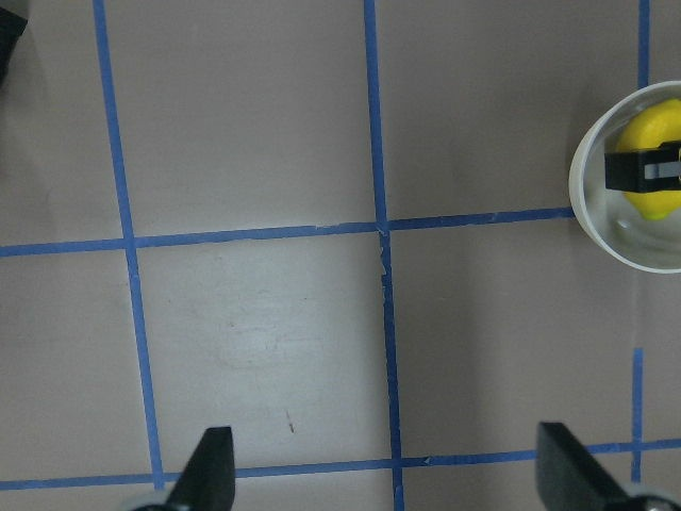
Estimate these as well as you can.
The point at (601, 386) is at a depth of 0.499 m.
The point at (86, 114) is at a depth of 0.450 m.
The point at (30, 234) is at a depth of 0.471 m.
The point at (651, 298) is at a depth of 0.481 m.
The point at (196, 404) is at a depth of 0.503 m.
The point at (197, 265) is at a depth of 0.476 m.
